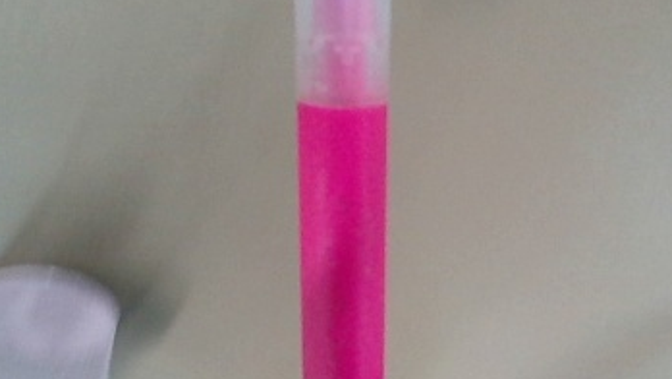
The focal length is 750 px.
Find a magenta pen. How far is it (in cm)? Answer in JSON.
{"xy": [340, 325], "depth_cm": 11.9}
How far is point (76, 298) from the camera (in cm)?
41.4
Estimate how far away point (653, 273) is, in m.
0.474
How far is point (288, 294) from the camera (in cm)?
45.1
